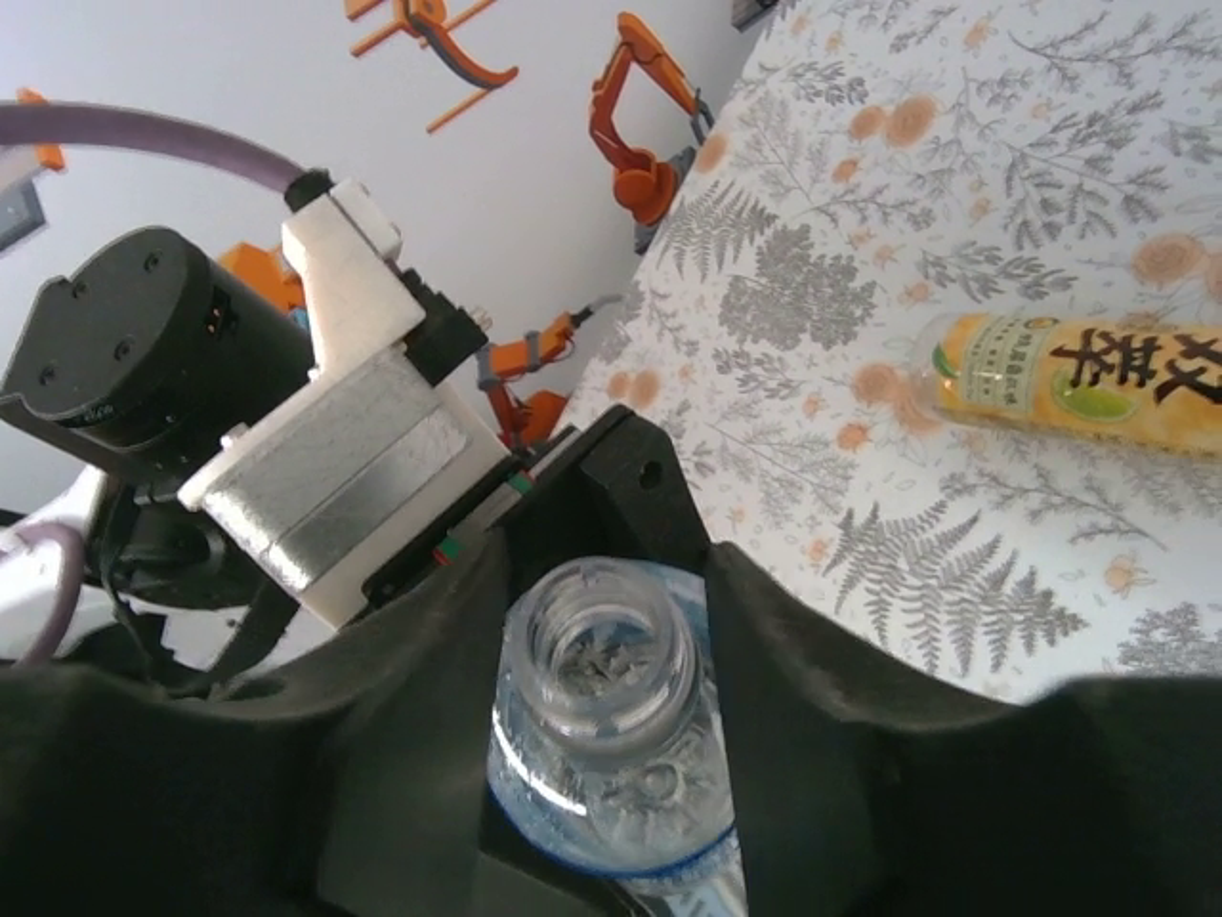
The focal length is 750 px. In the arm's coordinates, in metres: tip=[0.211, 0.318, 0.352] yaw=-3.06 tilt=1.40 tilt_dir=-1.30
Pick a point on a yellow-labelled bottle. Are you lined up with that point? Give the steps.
Yellow-labelled bottle: at (1098, 383)
Where the gripper would land if it went straight down: (1149, 703)
Gap right in the picture ~ 0.033 m (measured in the arm's xy plane; from this camera angle, the point appears left of the landing spot)
Gap up in the picture ~ 0.135 m
Picture right, in the arm's axes = (cos(yaw), sin(yaw)) = (cos(-3.06), sin(-3.06)) = (-0.997, -0.082)
Picture up, in the arm's axes = (-sin(yaw), cos(yaw)) = (0.082, -0.997)
Move = gap right * picture right + gap up * picture up = 0.033 * (-0.997, -0.082) + 0.135 * (0.082, -0.997) = (-0.022, -0.137) m
New position = tip + move = (0.211, 0.318) + (-0.022, -0.137) = (0.189, 0.181) m
Distance to move = sqrt((-0.022)**2 + (-0.137)**2) = 0.139 m
Lined up (within 0.02 m)? 0.139 >= 0.02, so no
